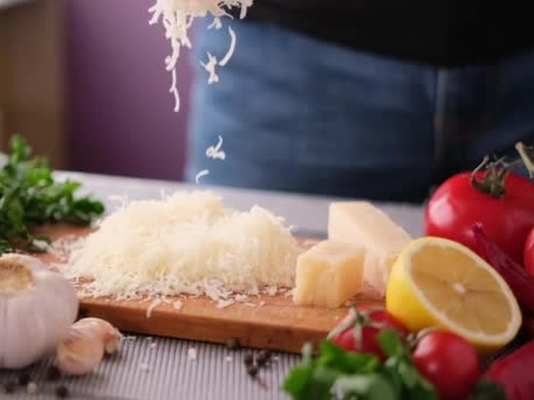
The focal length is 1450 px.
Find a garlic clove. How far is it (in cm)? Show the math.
Location: (87, 345)
Edges: (59, 367), (114, 326)
Apparent span = sqrt((114 - 59)**2 + (367 - 326)**2) = 69 px
Actual span ~ 3.2 cm
Depth = focal length * actual span / apparent span = 1450 * 3.2 / 69 = 67.2 cm
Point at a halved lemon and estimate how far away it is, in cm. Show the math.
Location: (452, 294)
Edges: (395, 263), (519, 329)
Apparent span = sqrt((519 - 395)**2 + (329 - 263)**2) = 140 px
Actual span ~ 6.7 cm
Depth = focal length * actual span / apparent span = 1450 * 6.7 / 140 = 69.4 cm
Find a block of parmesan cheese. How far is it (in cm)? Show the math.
Location: (369, 238)
Edges: (343, 201), (385, 290)
Apparent span = sqrt((385 - 343)**2 + (290 - 201)**2) = 98 px
Actual span ~ 5.3 cm
Depth = focal length * actual span / apparent span = 1450 * 5.3 / 98 = 78.4 cm
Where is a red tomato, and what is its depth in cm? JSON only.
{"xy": [486, 212], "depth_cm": 77.6}
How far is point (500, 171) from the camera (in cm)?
78.8
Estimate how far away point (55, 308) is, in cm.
67.1
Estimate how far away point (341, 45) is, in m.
1.018
